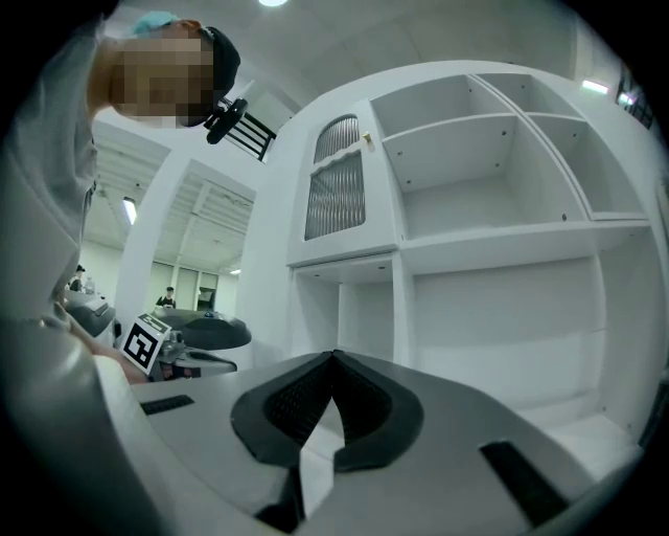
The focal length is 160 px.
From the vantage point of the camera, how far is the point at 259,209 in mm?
1377

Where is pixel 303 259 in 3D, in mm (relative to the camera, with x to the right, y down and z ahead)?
(-79, -32, 391)

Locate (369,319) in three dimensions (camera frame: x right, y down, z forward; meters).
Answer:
(0.120, 0.166, 0.528)

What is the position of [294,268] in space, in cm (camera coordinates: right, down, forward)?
(-11.3, -0.9, 42.8)

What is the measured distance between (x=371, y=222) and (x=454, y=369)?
47.9 centimetres

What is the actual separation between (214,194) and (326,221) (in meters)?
2.248

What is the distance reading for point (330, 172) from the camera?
0.420 m

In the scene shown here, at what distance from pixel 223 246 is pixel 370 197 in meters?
4.054

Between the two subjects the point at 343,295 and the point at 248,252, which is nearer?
the point at 343,295

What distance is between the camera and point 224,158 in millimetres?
1206

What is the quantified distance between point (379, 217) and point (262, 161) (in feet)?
7.360

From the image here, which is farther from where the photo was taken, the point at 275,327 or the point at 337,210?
the point at 275,327

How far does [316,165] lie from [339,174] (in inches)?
4.83

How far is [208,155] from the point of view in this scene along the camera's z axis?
1069 mm

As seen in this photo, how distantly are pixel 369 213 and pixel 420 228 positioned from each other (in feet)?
0.907

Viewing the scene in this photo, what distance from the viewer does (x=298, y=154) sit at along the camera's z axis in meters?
1.196

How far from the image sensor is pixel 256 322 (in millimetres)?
1007

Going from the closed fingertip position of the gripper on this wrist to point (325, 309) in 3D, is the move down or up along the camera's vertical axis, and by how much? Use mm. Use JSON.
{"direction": "down", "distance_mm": 71}

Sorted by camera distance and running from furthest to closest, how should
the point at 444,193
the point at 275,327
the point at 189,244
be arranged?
the point at 189,244, the point at 275,327, the point at 444,193

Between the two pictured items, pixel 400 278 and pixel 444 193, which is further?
pixel 444 193

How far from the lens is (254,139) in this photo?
5.601ft

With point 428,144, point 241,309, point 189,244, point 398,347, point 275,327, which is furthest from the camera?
point 189,244

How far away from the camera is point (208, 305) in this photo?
4.790m

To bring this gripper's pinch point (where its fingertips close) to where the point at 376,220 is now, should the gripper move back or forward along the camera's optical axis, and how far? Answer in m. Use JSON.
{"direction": "forward", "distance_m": 0.192}

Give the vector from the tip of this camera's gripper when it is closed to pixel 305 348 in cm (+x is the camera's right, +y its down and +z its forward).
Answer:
(-7.5, 16.2, 31.0)

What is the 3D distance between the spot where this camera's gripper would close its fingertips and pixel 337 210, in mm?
332

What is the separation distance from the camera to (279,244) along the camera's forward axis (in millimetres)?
1012
